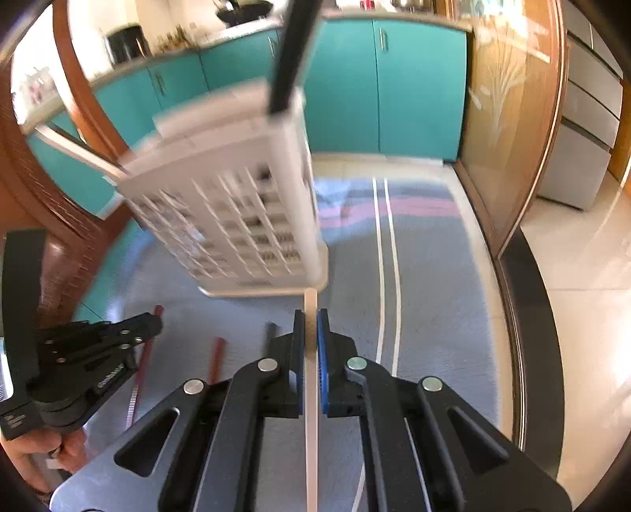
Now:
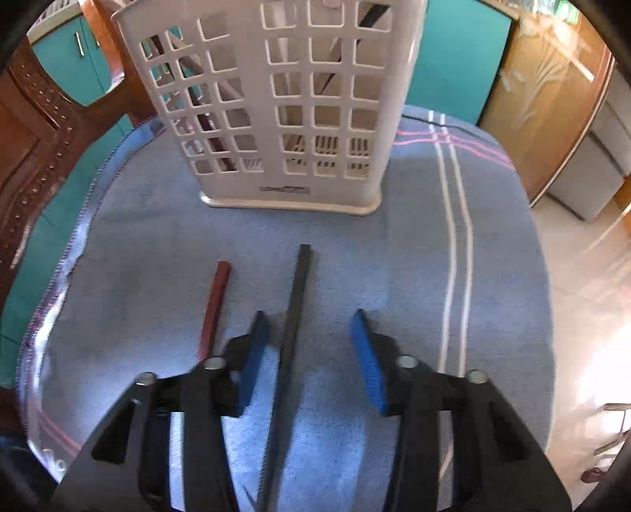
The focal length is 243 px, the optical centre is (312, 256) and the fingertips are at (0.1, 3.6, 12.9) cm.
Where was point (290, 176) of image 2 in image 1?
[254, 276]
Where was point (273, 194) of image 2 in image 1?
[247, 287]
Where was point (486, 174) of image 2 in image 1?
[423, 231]
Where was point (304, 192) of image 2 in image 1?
[267, 284]
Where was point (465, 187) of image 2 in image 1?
[397, 252]
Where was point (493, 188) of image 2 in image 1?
[429, 243]
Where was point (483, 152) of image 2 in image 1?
[424, 208]
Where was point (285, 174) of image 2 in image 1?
[250, 274]
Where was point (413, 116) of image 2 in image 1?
[361, 190]
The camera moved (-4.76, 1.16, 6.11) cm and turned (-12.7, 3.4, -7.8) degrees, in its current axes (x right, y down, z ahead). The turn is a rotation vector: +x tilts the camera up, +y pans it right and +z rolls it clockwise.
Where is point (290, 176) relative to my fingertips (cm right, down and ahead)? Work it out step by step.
Match in image 1: (254, 276)
Lens distortion: small
With the camera's turn undone = (254, 276) rotated by (12.7, -3.4, 7.8) degrees = (239, 213)
Disparity in x = 239 − 290 = -51 px
Pixels from centre = 239 − 312 = -73 px
Depth = (focal length × move right − pixels from centre × move ahead) / disparity = (243 × (-4.76) − (-73) × 6.11) / (-51) = (-1156.68 − (-446.03)) / (-51) = -710.65 / (-51) = 13.9 cm
Right of the camera ≈ -1.4 cm
Down from the camera ≈ -4.8 cm
Offset = (right, down, depth) − fingertips = (-1.4, -4.8, 13.9) − (0.1, 3.6, 12.9) = (-1.5, -8.4, 1.0) cm
Would closing now pinch that exact spot? no
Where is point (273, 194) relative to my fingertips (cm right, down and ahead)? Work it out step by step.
Match in image 1: (247, 287)
Lens distortion: small
With the camera's turn undone = (247, 287) rotated by (12.7, -3.4, 7.8) degrees = (231, 223)
Disparity in x = 231 − 273 = -42 px
Pixels from centre = 231 − 312 = -81 px
Depth = (focal length × move right − pixels from centre × move ahead) / disparity = (243 × (-4.76) − (-81) × 6.11) / (-42) = (-1156.68 − (-494.91)) / (-42) = -661.77 / (-42) = 15.8 cm
Right of the camera ≈ -2.7 cm
Down from the camera ≈ -4.2 cm
Offset = (right, down, depth) − fingertips = (-2.7, -4.2, 15.8) − (0.1, 3.6, 12.9) = (-2.8, -7.8, 2.9) cm
Would closing now pinch that exact spot? no
